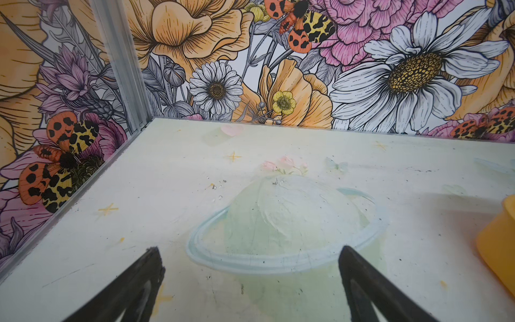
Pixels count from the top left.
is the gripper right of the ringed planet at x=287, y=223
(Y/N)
N.

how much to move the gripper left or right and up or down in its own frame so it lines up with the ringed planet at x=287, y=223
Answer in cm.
Shift 4.9 cm right and 9.3 cm down.

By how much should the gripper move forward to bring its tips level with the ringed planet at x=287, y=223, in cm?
Around 11.4 cm forward.

